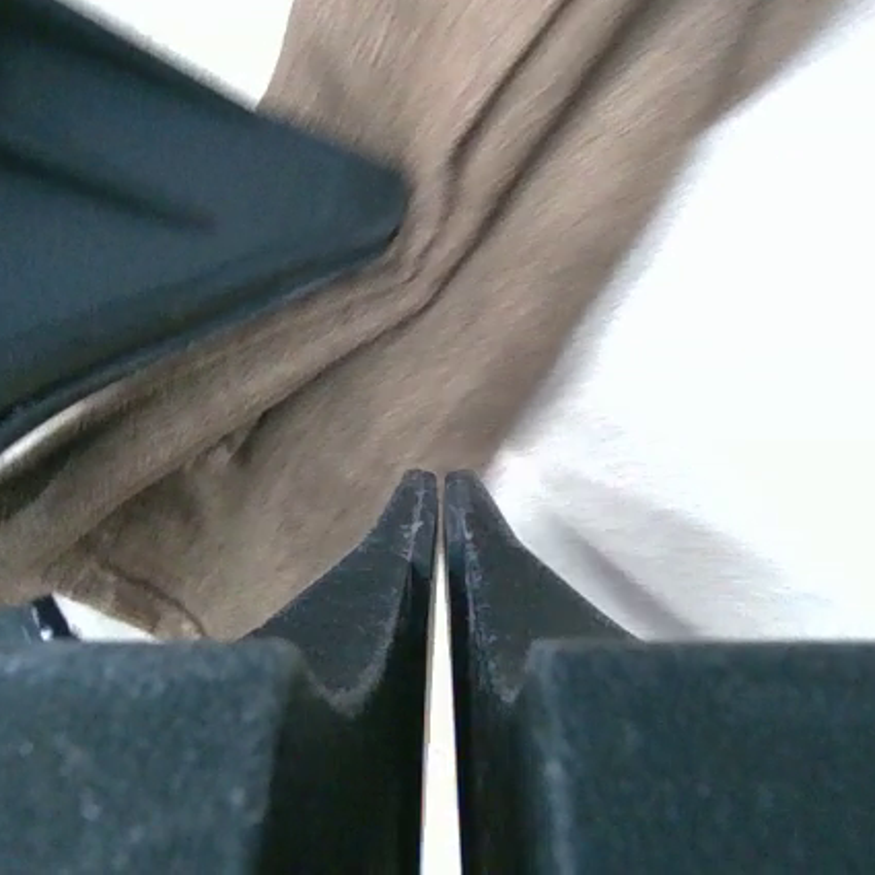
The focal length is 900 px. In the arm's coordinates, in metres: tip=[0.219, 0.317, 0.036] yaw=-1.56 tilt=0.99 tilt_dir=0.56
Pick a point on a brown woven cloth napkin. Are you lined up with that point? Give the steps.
Brown woven cloth napkin: at (532, 25)
Where the gripper would land if lowered straight down: (519, 466)
Gap right in the image ≈ 0.018 m
Gap up in the image ≈ 0.071 m
Image right, in the arm's axes = (cos(yaw), sin(yaw)) = (cos(-1.56), sin(-1.56)) = (0.011, -1.000)
Image up, in the arm's axes = (-sin(yaw), cos(yaw)) = (1.000, 0.011)
Move = gap right × image right + gap up × image up = 0.018 × (0.011, -1.000) + 0.071 × (1.000, 0.011) = (0.071, -0.017) m
Goal = tip + move = (0.219, 0.317) + (0.071, -0.017) = (0.290, 0.300) m
Length of the move = √(0.071² + (-0.017)²) = 0.073 m
Lined up (within 0.02 m)? 0.073 ≥ 0.02, so no
